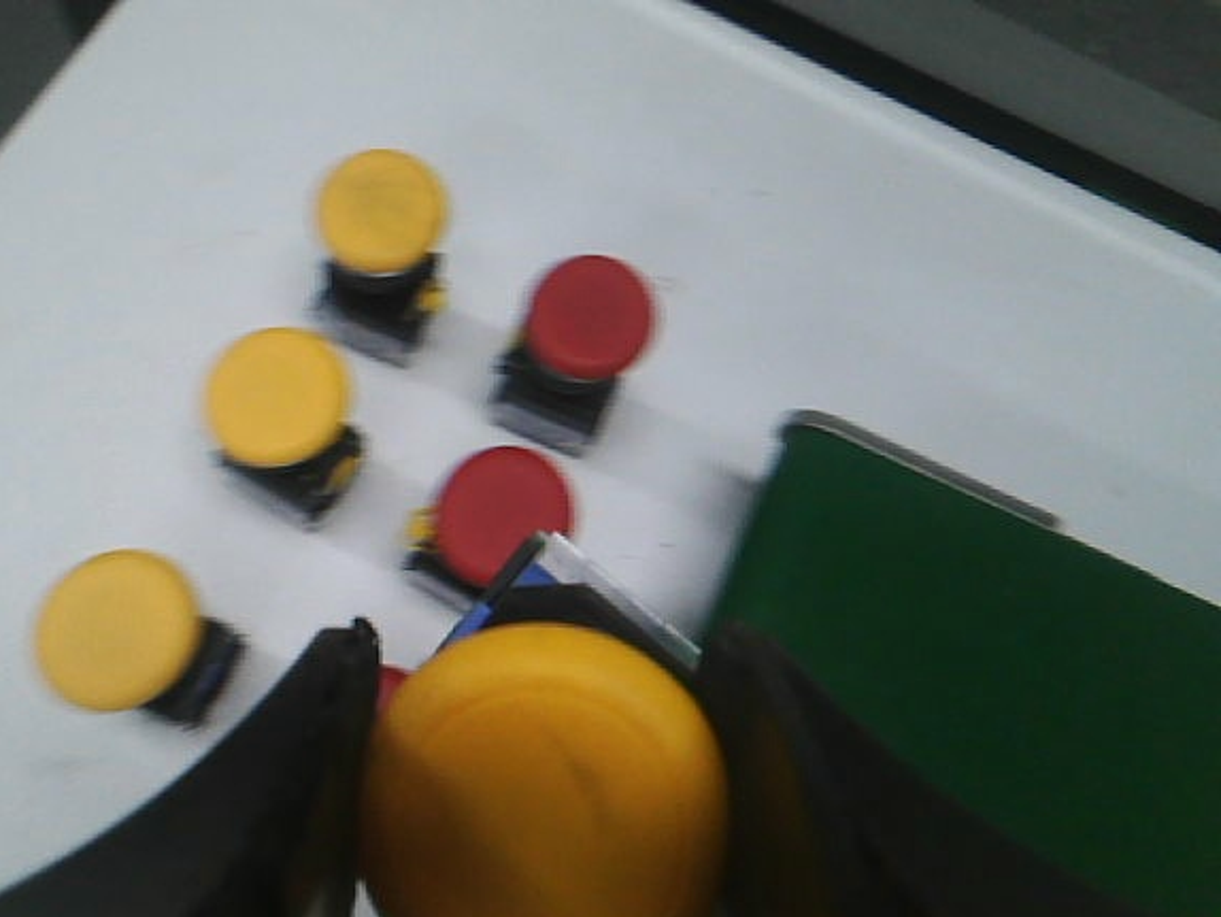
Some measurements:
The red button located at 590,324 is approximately 1.3 inches in width.
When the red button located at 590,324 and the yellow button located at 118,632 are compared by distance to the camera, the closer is the yellow button.
